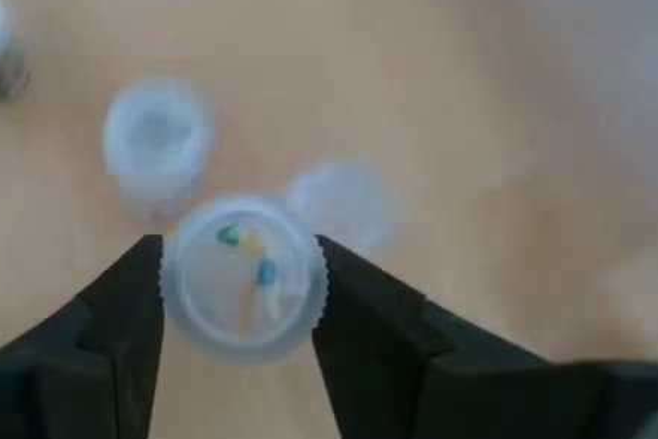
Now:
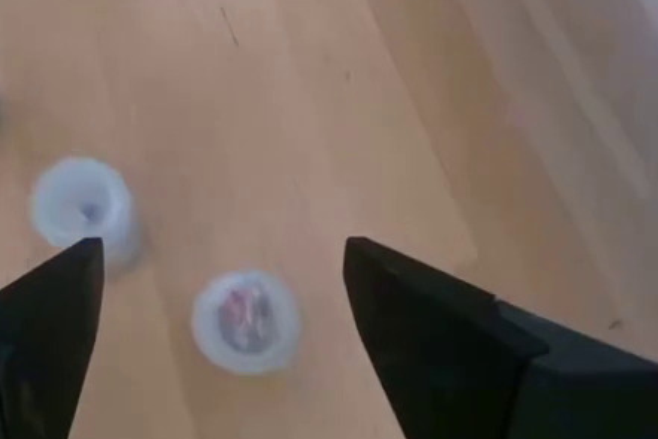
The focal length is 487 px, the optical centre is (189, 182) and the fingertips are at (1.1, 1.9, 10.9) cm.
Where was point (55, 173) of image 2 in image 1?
[124, 99]
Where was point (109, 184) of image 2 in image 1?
[186, 107]
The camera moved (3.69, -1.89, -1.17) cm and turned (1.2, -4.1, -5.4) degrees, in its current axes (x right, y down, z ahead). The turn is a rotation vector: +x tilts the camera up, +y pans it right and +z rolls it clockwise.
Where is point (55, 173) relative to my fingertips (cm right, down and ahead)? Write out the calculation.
Match in image 1: (124, 99)
Lens distortion: small
Without the rotation = (124, 99) rotated by (-1.2, 4.1, 5.4) degrees = (167, 106)
Disparity in x = 167 - 55 = 112 px
Pixels from centre = 167 - 189 = -22 px
Depth = (focal length * move right - pixels from centre * move ahead) / disparity = (487 * 3.69 - (-22) * (-1.17)) / 112 = (1797.03 - 25.74) / 112 = 1771.29 / 112 = 15.8 cm
Right of the camera = (x - centre x) * depth / focal length = (55 - 189) * 15.8 / 487 = -4.3 cm
Down from the camera = (y - centre y) * depth / focal length = (173 - 182) * 15.8 / 487 = -0.3 cm
From the fingertips = (right, down, depth) - fingertips = (-4.3, -0.3, 15.8) - (1.1, 1.9, 10.9) = (-5.4, -2.2, 4.9) cm
Between the fingers? no
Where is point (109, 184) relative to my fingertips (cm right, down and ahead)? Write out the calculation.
Match in image 1: (186, 107)
Lens distortion: small
Without the rotation = (186, 107) rotated by (-1.2, 4.1, 5.4) degrees = (227, 119)
Disparity in x = 227 - 109 = 118 px
Pixels from centre = 227 - 189 = 38 px
Depth = (focal length * move right - pixels from centre * move ahead) / disparity = (487 * 3.69 - 38 * (-1.17)) / 118 = (1797.03 - (-44.46)) / 118 = 1841.49 / 118 = 15.6 cm
Right of the camera = (x - centre x) * depth / focal length = (109 - 189) * 15.6 / 487 = -2.6 cm
Down from the camera = (y - centre y) * depth / focal length = (184 - 182) * 15.6 / 487 = 0.1 cm
From the fingertips = (right, down, depth) - fingertips = (-2.6, 0.1, 15.6) - (1.1, 1.9, 10.9) = (-3.7, -1.8, 4.7) cm
Between the fingers? no
